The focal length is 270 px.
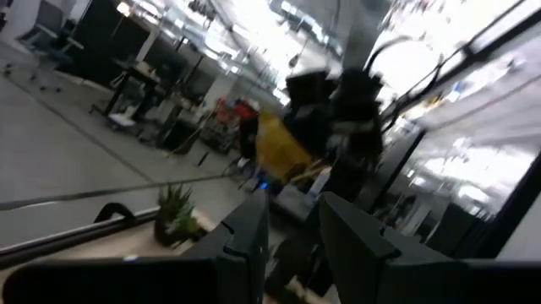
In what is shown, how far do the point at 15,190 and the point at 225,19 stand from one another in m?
3.648

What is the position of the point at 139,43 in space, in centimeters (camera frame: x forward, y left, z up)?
(412.4, 203.1, 168.8)

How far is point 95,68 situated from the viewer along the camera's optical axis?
402.2 cm

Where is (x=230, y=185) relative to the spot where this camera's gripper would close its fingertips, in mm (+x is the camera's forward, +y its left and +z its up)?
(3393, 553, -375)

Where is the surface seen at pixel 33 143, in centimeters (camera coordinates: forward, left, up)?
(215.7, 190.8, 9.1)

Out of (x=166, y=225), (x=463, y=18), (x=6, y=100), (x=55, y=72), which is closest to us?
(x=166, y=225)

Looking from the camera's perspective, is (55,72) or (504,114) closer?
(504,114)

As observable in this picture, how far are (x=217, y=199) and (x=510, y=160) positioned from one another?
3.427 m

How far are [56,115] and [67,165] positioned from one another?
1.047 metres

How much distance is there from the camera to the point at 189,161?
3.537 metres

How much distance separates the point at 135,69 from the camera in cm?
400.1

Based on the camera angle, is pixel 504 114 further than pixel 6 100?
Yes

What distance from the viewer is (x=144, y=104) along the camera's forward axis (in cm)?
417.6

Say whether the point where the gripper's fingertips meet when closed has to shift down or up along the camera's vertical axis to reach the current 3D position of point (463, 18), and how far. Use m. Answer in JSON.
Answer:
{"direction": "up", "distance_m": 1.407}

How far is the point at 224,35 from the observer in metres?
4.394

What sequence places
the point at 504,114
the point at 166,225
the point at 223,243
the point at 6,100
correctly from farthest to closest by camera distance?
1. the point at 504,114
2. the point at 6,100
3. the point at 166,225
4. the point at 223,243

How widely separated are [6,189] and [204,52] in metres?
3.381

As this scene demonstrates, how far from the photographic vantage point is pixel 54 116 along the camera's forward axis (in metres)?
2.765

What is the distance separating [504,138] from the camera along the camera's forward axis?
10.583 ft

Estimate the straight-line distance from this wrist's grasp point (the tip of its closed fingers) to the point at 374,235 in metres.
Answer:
0.043

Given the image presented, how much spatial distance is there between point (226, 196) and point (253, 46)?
257.1 centimetres

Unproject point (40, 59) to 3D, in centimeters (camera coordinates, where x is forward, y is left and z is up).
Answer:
(371.7, 319.4, 130.6)

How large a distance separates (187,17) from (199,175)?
258.8 centimetres

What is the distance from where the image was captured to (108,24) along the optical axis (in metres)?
3.921

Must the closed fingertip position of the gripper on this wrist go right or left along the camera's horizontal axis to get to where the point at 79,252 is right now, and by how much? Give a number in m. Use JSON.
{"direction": "left", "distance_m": 0.419}

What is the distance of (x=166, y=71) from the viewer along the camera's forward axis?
4.318 meters

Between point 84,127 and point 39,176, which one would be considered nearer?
point 39,176
